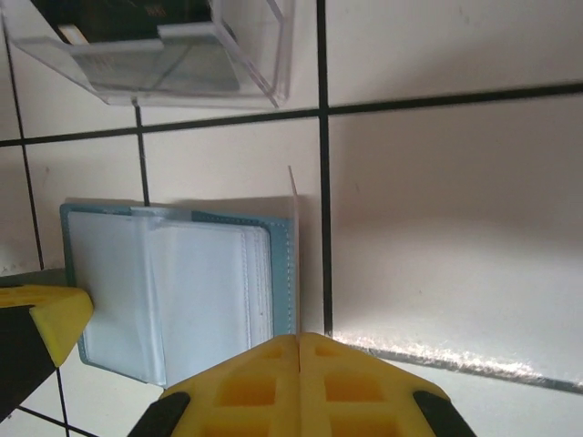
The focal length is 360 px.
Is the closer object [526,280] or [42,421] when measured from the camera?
[526,280]

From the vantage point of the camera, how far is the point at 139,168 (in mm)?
188

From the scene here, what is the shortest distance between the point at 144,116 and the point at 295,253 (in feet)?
0.344

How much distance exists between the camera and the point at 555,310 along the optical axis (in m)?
0.122

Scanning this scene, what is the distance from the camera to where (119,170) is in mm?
194

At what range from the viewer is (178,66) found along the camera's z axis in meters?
0.146

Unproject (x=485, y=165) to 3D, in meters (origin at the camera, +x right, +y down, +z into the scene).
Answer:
(0.067, -0.020, 0.124)

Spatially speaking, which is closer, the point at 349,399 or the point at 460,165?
the point at 349,399

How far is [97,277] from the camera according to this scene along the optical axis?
0.208 meters

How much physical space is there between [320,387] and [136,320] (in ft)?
0.529

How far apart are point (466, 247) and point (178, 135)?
13.7 centimetres

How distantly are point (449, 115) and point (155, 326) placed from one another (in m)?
0.171

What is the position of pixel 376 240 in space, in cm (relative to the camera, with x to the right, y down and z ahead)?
(3.4, 0.7, 14.3)

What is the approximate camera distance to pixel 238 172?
16.4 cm

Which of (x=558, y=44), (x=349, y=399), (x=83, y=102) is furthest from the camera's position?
(x=83, y=102)

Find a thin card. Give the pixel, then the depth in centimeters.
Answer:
(296,238), 15.4 centimeters

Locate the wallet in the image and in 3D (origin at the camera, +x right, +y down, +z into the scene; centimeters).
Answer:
[173, 291], at (-6.0, 3.5, 18.2)

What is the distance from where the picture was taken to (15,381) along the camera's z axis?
16.8 centimetres

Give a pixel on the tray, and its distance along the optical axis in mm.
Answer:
(260, 64), 150 mm

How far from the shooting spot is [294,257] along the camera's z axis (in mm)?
157
